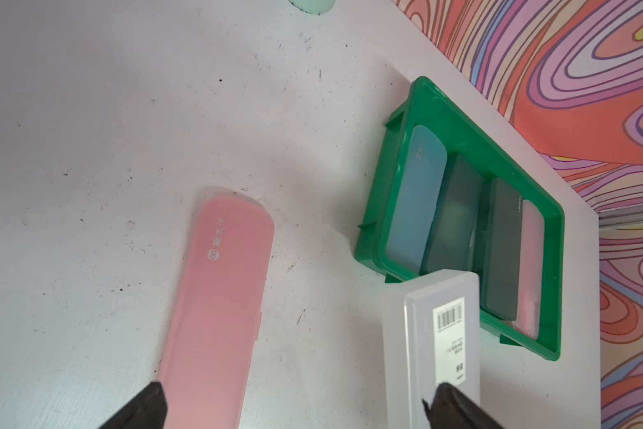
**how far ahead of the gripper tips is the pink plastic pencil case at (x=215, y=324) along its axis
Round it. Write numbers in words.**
twelve centimetres

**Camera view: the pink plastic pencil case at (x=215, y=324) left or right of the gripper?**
left

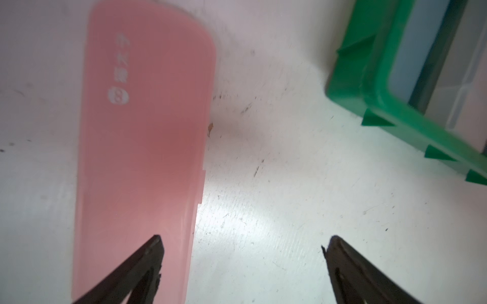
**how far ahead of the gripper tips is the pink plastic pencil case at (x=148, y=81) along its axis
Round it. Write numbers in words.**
six centimetres

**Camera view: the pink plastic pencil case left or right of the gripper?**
left

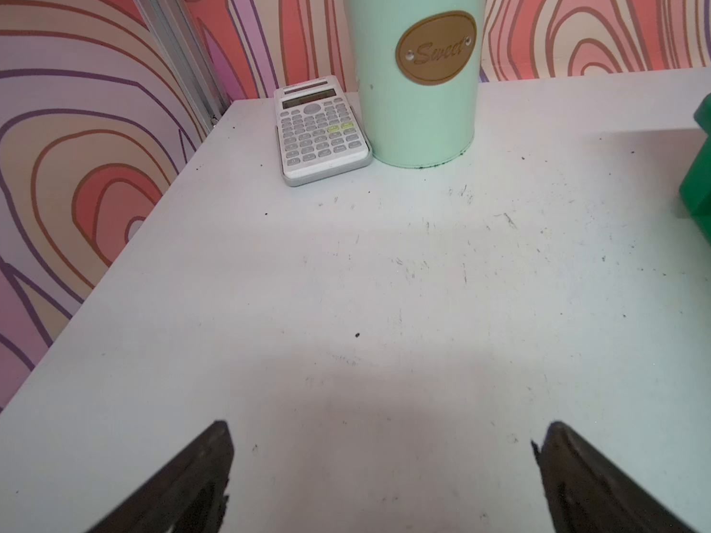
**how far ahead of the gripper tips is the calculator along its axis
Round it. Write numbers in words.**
twenty-four centimetres

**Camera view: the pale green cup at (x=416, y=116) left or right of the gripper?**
right

